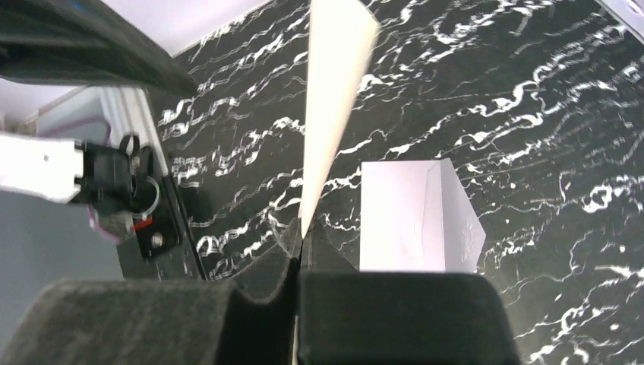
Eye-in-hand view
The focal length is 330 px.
the surface at <520, 106> camera range ... 0.462m
nearer the camera, the surface at <236, 74> or the surface at <306, 235> ... the surface at <306, 235>
the surface at <478, 200> z-depth ... 0.439m
